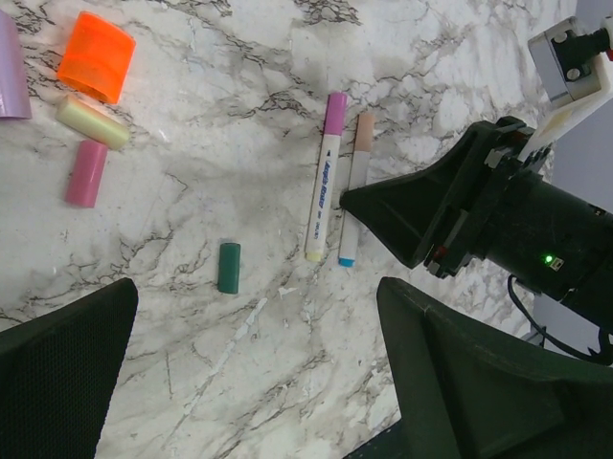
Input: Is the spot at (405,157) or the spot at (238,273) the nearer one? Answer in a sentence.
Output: The spot at (238,273) is closer to the camera.
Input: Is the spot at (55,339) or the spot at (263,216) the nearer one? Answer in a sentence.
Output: The spot at (55,339) is closer to the camera.
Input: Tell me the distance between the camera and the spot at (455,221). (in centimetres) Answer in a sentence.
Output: The camera is 25.8cm from the spot at (455,221).
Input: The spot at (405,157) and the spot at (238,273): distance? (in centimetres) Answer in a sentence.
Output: The distance is about 21.3cm.
